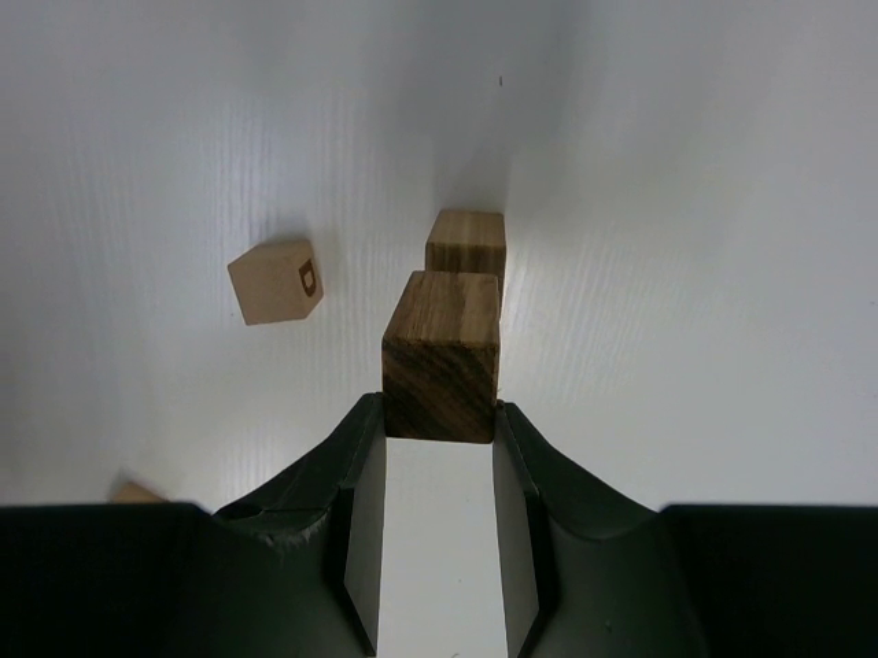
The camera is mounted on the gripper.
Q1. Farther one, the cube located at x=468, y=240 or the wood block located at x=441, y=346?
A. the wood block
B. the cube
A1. B

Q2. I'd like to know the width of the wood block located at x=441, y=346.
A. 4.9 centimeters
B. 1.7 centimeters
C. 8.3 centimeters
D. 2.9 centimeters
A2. D

